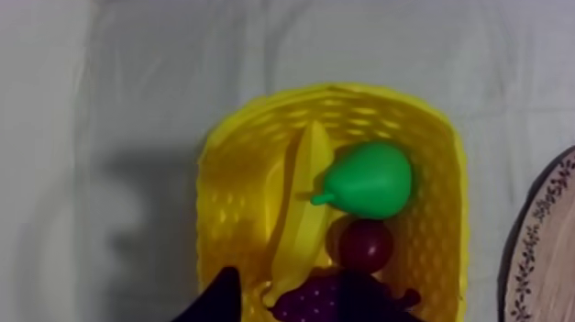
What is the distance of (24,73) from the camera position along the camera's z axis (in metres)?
0.294

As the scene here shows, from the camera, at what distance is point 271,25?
1.168 feet

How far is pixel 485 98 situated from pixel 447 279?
0.193 metres

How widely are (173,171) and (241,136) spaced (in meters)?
0.128

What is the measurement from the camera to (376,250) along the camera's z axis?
28.2 cm

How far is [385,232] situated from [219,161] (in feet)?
0.487

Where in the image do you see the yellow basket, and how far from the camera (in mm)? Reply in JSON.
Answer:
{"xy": [435, 172], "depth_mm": 257}

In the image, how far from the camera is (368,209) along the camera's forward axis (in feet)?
0.909

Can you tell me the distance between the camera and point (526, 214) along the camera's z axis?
29.4 centimetres

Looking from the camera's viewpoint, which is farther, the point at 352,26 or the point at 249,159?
the point at 352,26

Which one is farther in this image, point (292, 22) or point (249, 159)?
point (292, 22)

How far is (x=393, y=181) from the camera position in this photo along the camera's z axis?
270 mm

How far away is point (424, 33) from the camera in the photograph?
33.5 centimetres

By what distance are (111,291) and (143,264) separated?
59 millimetres

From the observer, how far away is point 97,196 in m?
0.361

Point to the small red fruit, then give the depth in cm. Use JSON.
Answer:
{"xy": [366, 246], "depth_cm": 28.3}

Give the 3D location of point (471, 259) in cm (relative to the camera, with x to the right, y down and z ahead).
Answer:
(18.2, 9.6, 30.6)

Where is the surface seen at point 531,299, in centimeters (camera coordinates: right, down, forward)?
(25.2, 14.1, 28.2)

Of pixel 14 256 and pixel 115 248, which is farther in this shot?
pixel 115 248

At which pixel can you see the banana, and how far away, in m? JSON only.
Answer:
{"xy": [303, 204], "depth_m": 0.300}

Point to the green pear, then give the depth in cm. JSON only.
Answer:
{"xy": [371, 179], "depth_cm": 27.1}

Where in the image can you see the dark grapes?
(314, 307)
